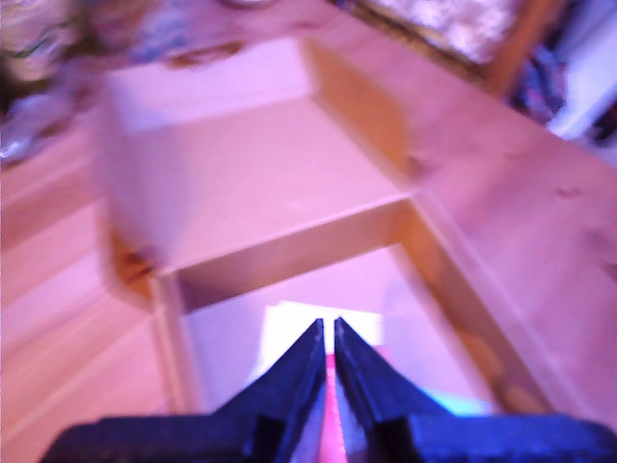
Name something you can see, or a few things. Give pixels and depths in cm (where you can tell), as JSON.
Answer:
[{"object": "box", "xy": [290, 242], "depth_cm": 30.5}, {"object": "carton", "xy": [290, 333]}]

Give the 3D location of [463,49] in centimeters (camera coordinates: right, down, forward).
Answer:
(20.4, -25.0, 58.8)

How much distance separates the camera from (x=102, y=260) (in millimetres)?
337

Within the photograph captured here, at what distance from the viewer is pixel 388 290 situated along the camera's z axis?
333mm

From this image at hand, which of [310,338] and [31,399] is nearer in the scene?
[310,338]

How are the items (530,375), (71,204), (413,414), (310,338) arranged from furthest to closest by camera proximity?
(71,204)
(530,375)
(310,338)
(413,414)

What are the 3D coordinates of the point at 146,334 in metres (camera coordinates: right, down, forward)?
(-0.115, 0.069, 0.304)

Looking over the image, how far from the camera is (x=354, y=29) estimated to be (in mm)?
567

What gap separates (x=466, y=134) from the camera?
456mm

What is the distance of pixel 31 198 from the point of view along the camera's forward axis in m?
0.37

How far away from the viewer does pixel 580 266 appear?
1.192 feet

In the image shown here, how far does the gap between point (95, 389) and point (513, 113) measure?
0.47 m

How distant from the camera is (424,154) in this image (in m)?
0.43

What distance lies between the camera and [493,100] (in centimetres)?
49.5

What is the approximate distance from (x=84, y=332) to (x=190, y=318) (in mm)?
71

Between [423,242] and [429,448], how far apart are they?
27.8 cm

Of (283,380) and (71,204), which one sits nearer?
(283,380)

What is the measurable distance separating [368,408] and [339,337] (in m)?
0.03
